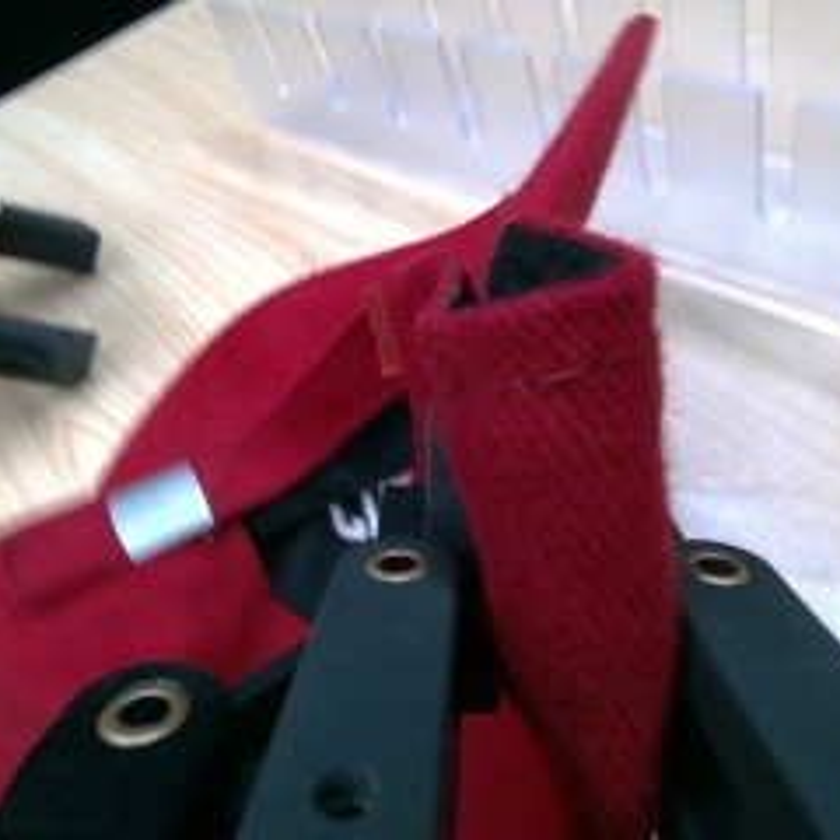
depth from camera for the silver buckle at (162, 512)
8.8 in
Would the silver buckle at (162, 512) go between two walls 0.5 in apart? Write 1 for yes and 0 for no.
0
